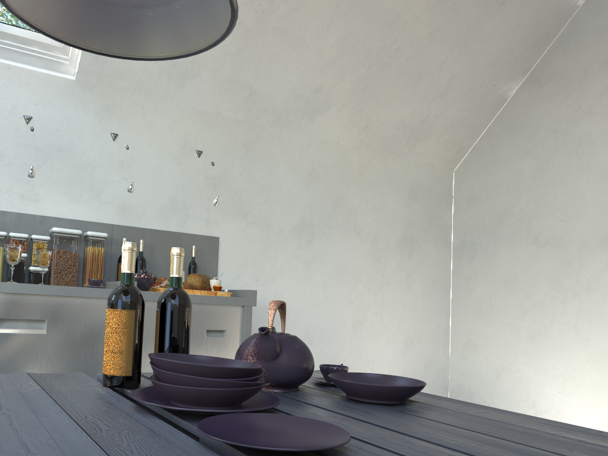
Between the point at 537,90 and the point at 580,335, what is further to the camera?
the point at 537,90

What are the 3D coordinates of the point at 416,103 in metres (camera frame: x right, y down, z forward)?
(0.90, -0.99, 4.57)

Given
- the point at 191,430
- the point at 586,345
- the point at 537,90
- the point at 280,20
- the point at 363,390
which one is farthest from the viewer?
the point at 537,90

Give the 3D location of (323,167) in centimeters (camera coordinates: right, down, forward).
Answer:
(15, -48, 442)

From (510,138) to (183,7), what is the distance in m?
4.26

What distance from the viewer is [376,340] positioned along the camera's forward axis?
457 cm

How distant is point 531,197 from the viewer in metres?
4.64

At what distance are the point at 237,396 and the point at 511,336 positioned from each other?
4.10 metres

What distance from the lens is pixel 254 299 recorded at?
10.8 feet

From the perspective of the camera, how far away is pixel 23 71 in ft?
10.4

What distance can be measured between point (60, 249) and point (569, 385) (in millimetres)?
3701

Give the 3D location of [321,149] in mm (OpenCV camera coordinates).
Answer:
(141, -624, 4431)

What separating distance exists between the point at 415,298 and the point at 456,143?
142 centimetres

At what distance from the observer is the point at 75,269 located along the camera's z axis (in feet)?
10.1

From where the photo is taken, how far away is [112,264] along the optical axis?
3335 millimetres

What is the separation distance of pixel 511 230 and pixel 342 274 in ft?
4.84

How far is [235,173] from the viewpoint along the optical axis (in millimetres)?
3948

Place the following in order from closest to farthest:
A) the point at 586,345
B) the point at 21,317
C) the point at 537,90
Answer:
the point at 21,317 < the point at 586,345 < the point at 537,90

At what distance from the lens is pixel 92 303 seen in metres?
2.73

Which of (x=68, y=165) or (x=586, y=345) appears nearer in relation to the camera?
(x=68, y=165)

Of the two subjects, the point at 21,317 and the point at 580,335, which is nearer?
the point at 21,317

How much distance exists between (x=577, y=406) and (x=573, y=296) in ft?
2.63

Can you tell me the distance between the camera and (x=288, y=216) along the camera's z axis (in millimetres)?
4181
